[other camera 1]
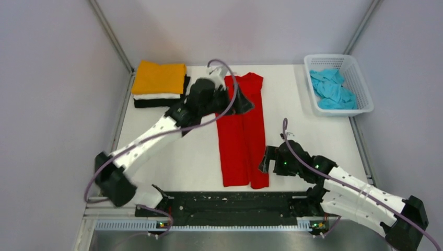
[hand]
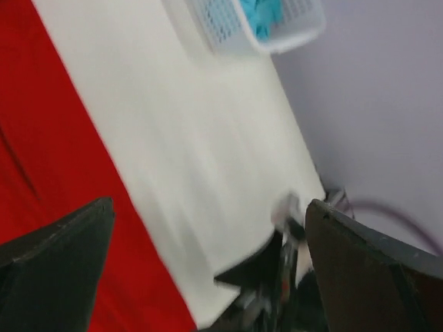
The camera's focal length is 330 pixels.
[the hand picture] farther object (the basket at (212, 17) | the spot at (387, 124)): The spot at (387, 124)
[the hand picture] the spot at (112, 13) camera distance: 43.1 centimetres
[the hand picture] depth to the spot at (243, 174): 55.7 centimetres
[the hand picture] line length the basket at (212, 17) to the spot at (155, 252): 36.9 centimetres
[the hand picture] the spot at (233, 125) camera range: 55.8 centimetres
